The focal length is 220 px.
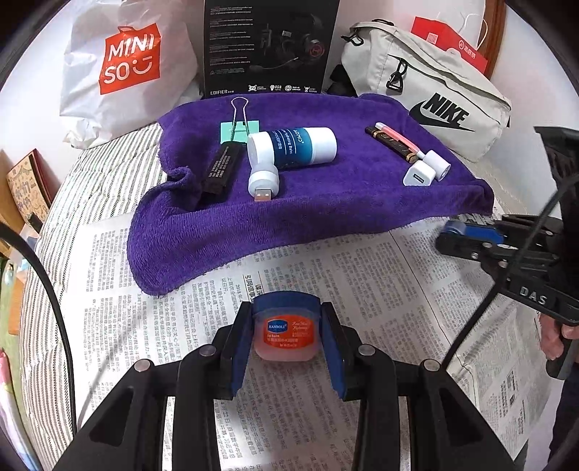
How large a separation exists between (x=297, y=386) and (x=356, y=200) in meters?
0.119

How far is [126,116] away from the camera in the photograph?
0.209 m

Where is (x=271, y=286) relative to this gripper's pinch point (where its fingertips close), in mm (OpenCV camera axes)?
(-9, -13, 9)

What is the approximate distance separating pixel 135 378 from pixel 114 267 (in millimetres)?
109

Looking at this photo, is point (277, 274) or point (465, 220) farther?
point (465, 220)

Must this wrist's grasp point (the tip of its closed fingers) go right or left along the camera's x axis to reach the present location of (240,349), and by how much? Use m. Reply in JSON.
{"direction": "left", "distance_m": 0.019}

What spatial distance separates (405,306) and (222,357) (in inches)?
4.93

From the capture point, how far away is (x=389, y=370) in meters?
0.066

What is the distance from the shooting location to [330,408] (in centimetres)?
9.7

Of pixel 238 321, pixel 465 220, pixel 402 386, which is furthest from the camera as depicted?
pixel 465 220

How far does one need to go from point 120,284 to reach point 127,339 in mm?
40

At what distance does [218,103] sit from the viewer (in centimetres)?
22.1

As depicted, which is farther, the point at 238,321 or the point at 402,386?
the point at 238,321

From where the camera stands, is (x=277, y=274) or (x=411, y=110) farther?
(x=411, y=110)

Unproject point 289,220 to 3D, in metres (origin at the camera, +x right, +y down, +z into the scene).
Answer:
(0.002, -0.019, 0.136)

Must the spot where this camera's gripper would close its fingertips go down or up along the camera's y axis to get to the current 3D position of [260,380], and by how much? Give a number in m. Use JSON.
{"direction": "down", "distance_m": 0.035}

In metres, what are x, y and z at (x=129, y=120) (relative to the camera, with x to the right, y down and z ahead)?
(-0.225, -0.188, 0.217)

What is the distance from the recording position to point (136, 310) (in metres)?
0.117

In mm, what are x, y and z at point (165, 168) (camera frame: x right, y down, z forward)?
(-86, -59, 133)

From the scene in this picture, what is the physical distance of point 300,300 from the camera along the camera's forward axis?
11.2 centimetres

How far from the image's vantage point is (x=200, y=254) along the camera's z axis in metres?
0.127

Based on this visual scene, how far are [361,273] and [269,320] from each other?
77mm

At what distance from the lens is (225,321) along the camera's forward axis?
0.406 ft

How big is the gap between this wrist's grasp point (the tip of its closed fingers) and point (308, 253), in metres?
0.044

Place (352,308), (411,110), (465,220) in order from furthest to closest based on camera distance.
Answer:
1. (411,110)
2. (465,220)
3. (352,308)

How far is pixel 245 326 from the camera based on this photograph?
3.85 inches

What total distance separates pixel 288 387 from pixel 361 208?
12.1 cm
